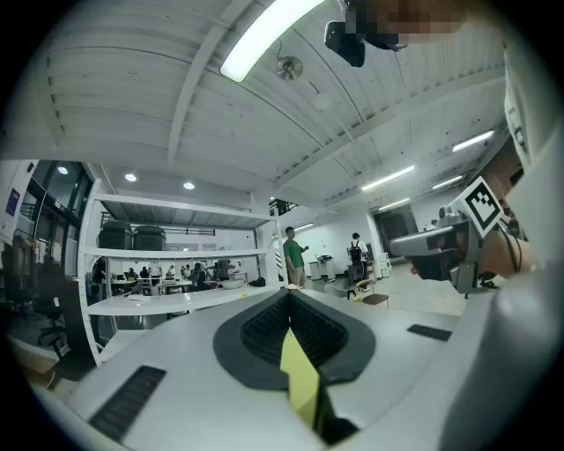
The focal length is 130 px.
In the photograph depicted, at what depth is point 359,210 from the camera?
4.460 m

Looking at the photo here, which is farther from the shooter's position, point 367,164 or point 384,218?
point 384,218

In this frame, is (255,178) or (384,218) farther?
(384,218)

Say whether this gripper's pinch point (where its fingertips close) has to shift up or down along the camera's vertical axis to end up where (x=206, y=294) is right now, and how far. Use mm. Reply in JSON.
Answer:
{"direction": "down", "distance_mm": 689}

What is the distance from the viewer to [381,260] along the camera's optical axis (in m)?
3.978

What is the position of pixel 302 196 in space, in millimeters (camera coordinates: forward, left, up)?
(3368, -498, 721)

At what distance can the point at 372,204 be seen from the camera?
4714 mm

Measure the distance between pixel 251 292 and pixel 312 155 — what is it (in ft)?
7.205

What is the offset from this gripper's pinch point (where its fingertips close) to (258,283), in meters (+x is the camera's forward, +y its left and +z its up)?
(1.333, 0.293, -0.621)

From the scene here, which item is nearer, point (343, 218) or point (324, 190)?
point (324, 190)

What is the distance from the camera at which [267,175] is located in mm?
2515

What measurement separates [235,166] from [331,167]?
185.6 centimetres

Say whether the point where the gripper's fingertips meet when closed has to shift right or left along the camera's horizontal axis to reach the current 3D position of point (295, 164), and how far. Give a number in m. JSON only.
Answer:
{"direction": "right", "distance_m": 0.216}

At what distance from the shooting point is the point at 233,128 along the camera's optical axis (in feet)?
4.646

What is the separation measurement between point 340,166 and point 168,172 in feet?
9.903

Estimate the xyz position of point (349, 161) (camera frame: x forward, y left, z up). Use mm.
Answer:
(2331, -1305, 1252)

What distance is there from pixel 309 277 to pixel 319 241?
5.206ft

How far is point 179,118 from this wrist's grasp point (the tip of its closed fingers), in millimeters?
1713

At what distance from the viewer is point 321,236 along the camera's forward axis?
5.267 metres

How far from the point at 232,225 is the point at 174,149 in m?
1.255

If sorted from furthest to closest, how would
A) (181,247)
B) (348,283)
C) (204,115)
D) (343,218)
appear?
(181,247) → (343,218) → (348,283) → (204,115)

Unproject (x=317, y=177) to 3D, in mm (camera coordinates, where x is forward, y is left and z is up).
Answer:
(2820, -763, 1055)

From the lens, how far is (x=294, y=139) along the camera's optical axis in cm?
176.1

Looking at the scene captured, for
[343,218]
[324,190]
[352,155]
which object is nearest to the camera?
[352,155]

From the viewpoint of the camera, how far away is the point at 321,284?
428.2cm

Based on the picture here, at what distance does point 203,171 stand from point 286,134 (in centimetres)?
135.8

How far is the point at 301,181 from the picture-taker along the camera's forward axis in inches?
112.83
